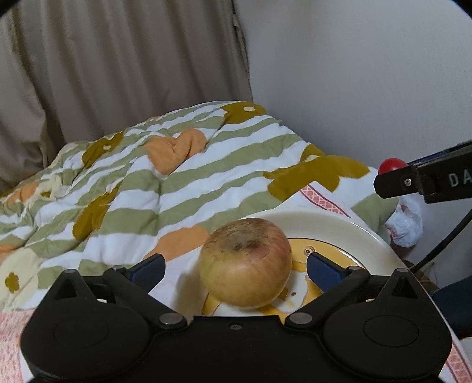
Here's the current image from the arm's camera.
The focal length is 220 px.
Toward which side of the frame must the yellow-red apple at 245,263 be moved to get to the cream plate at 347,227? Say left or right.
right

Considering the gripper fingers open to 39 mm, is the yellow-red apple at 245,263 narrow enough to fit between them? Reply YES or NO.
NO

